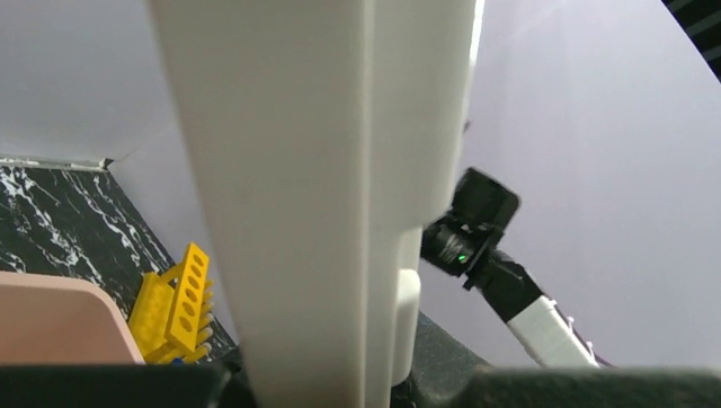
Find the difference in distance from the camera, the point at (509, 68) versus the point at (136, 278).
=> 13 centimeters
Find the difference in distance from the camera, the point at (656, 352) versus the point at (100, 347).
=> 49 centimeters
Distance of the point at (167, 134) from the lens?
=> 91 centimeters
